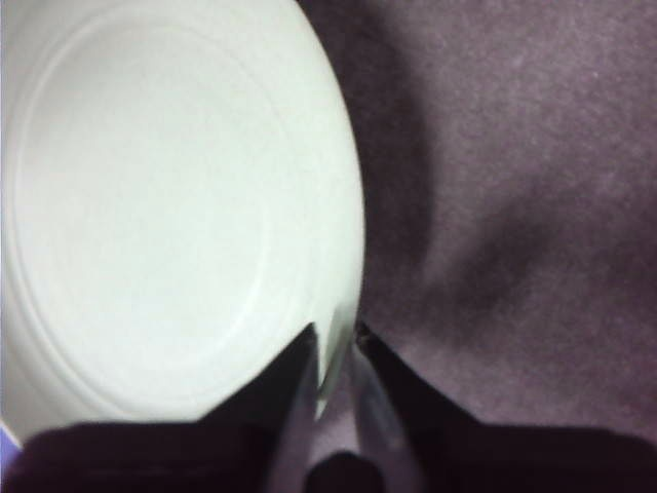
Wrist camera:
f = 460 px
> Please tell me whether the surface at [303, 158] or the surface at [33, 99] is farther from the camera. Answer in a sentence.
The surface at [33, 99] is more distant.
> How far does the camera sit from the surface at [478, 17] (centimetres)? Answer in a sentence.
I'd say 12.1 centimetres.
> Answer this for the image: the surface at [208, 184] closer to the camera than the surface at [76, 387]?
Yes
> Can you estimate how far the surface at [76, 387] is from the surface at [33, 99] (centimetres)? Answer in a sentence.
It comes to 12.0 centimetres.
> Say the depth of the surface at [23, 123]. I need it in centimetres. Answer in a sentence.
I'd say 19.2 centimetres.
